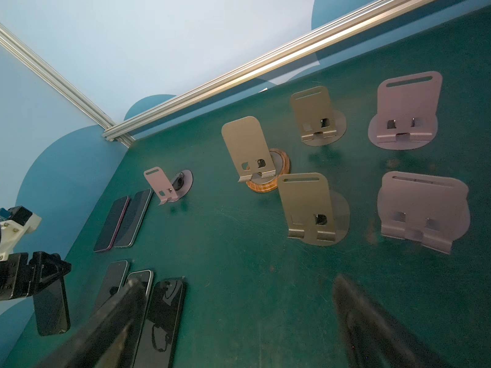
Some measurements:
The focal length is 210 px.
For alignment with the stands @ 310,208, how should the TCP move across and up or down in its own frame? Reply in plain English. Go 9.3cm right and 6.4cm down.
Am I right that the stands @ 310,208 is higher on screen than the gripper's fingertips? Yes.
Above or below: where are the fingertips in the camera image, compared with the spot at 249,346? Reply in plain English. The fingertips appear above the spot at 249,346 in the camera image.
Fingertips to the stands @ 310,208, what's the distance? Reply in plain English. The stands @ 310,208 lies roughly 17.9cm from the fingertips.
